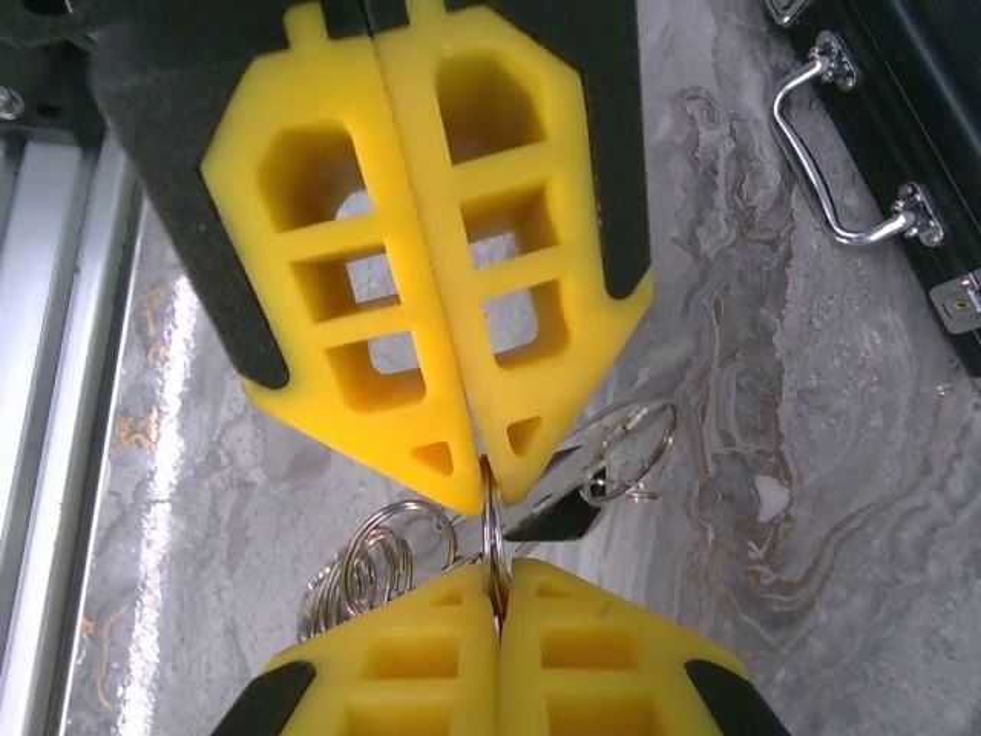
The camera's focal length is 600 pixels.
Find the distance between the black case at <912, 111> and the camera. around 0.295 m
